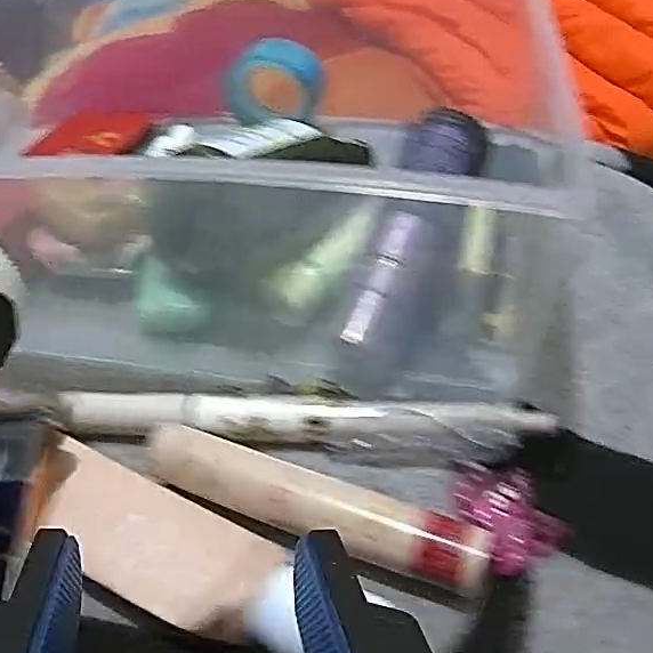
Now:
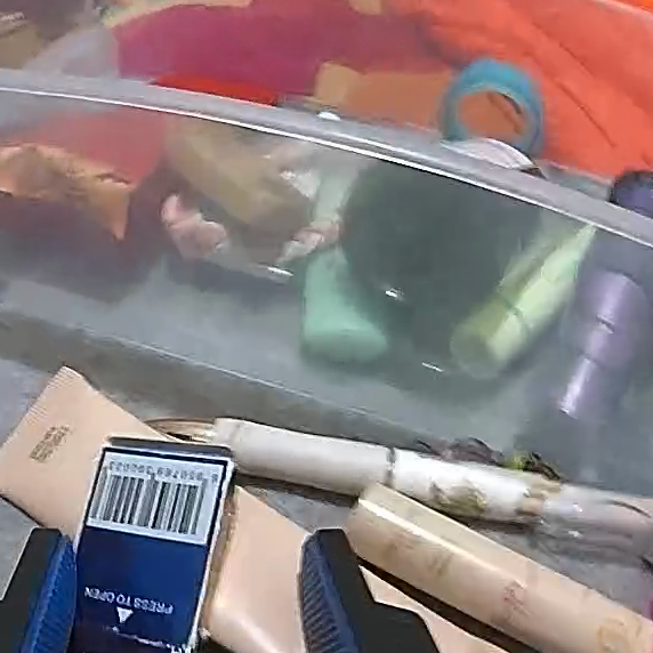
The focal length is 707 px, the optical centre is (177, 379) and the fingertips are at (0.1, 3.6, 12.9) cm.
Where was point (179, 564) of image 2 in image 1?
[7, 497]
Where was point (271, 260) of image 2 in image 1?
[111, 264]
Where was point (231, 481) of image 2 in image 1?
[54, 436]
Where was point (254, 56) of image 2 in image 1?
[170, 77]
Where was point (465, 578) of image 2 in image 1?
[235, 486]
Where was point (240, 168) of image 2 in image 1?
[77, 199]
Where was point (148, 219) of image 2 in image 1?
[20, 250]
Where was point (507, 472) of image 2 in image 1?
[297, 399]
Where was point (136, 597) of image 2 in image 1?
out of view
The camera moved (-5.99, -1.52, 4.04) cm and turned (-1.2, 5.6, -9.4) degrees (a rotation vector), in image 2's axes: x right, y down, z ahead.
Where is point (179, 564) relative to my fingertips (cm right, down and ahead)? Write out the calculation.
Match in image 1: (7, 497)
Lens distortion: small
Corrected for the turn = (7, 497) rotated by (1.2, -5.6, 9.4) degrees = (-84, 449)
Parallax in x = -84 - 179 = -263 px
Pixels from centre = -84 - 177 = -261 px
Depth = (focal length × move right - pixels from centre × move ahead) / parallax = (707 × (-5.99) - (-261) × 4.04) / (-263) = (-4234.93 - (-1054.44)) / (-263) = -3180.49 / (-263) = 12.1 cm
Right of the camera = (x - centre x) × depth / focal length = (179 - 177) × 12.1 / 707 = 0.0 cm
Down from the camera = (y - centre y) × depth / focal length = (564 - 379) × 12.1 / 707 = 3.2 cm
From the fingertips = (right, down, depth) - fingertips = (0.0, 3.2, 12.1) - (0.1, 3.6, 12.9) = (-0.1, -0.4, -0.8) cm
Would closing now pinch that exact spot? yes
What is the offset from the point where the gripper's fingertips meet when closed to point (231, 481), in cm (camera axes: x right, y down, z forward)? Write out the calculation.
Match in image 1: (54, 436)
Lens distortion: small
Corrected for the turn = (54, 436) rotated by (1.2, -5.6, 9.4) degrees = (-25, 395)
Parallax in x = -25 - 231 = -256 px
Pixels from centre = -25 - 177 = -202 px
Depth = (focal length × move right - pixels from centre × move ahead) / parallax = (707 × (-5.99) - (-202) × 4.04) / (-256) = (-4234.93 - (-816.08)) / (-256) = -3418.85 / (-256) = 13.4 cm
Right of the camera = (x - centre x) × depth / focal length = (231 - 177) × 13.4 / 707 = 1.0 cm
Down from the camera = (y - centre y) × depth / focal length = (481 - 379) × 13.4 / 707 = 1.9 cm
From the fingertips = (right, down, depth) - fingertips = (1.0, 1.9, 13.4) - (0.1, 3.6, 12.9) = (0.9, -1.7, 0.5) cm
Would closing now pinch that exact spot? maybe
